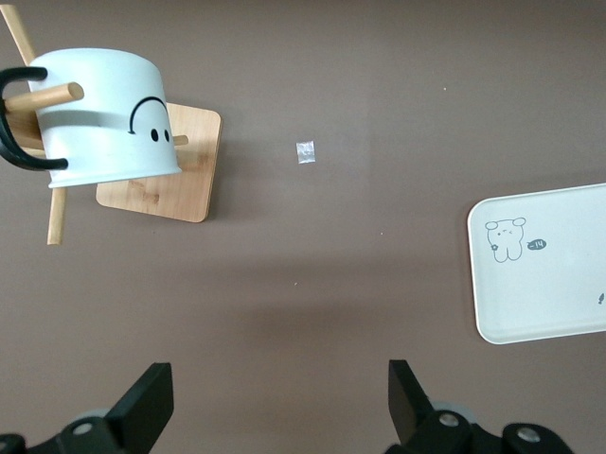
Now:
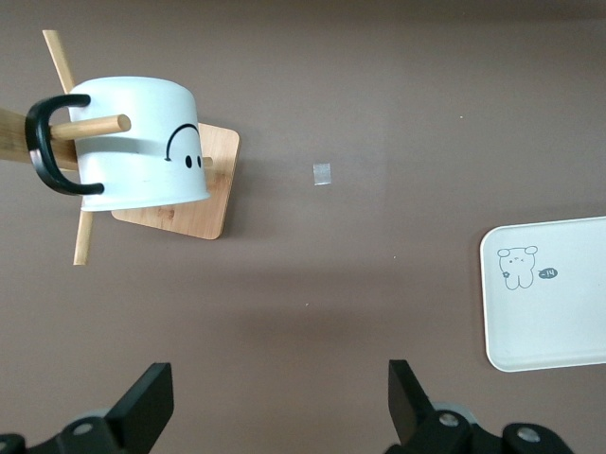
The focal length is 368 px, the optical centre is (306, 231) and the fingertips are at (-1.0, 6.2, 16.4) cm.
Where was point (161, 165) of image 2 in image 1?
[125, 138]
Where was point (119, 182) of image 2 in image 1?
[83, 156]
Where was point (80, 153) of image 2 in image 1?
[43, 129]
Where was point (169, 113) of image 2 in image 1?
[131, 84]
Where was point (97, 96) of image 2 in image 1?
[54, 69]
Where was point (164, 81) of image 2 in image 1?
[124, 53]
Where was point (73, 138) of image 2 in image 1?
[30, 112]
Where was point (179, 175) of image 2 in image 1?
[145, 148]
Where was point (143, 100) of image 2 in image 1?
[102, 72]
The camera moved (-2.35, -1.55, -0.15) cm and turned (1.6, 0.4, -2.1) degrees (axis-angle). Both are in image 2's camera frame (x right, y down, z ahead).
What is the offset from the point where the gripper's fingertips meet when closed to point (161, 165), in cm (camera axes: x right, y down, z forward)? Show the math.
In image 1: (125, 138)
Lens distortion: small
Without the rotation = (125, 138) rotated by (-1.6, -0.4, 2.1) degrees = (126, 142)
Shift in x = 126 - 161 = -35 px
Pixels from centre = 126 - 306 = -180 px
Depth = (focal length * move right - pixels from centre * move ahead) / shift = (368 * (-2.35) - (-180) * (-0.15)) / (-35) = (-864.8 - 27) / (-35) = -891.8 / (-35) = 25.5 cm
Right of the camera = (x - centre x) * depth / focal length = (161 - 306) * 25.5 / 368 = -10.0 cm
Down from the camera = (y - centre y) * depth / focal length = (165 - 231) * 25.5 / 368 = -4.6 cm
Offset = (right, down, depth) - fingertips = (-10.0, -4.6, 25.5) - (-1.0, 6.2, 16.4) = (-9.0, -10.8, 9.1) cm
Between the fingers? no
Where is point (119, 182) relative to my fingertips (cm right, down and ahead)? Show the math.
In image 1: (83, 156)
Lens distortion: small
Without the rotation = (83, 156) rotated by (-1.6, -0.4, 2.1) degrees = (83, 158)
Shift in x = 83 - 119 = -36 px
Pixels from centre = 83 - 306 = -223 px
Depth = (focal length * move right - pixels from centre * move ahead) / shift = (368 * (-2.35) - (-223) * (-0.15)) / (-36) = (-864.8 - 33.45) / (-36) = -898.25 / (-36) = 25.0 cm
Right of the camera = (x - centre x) * depth / focal length = (119 - 306) * 25.0 / 368 = -12.7 cm
Down from the camera = (y - centre y) * depth / focal length = (182 - 231) * 25.0 / 368 = -3.3 cm
Offset = (right, down, depth) - fingertips = (-12.7, -3.3, 25.0) - (-1.0, 6.2, 16.4) = (-11.7, -9.5, 8.6) cm
Between the fingers? no
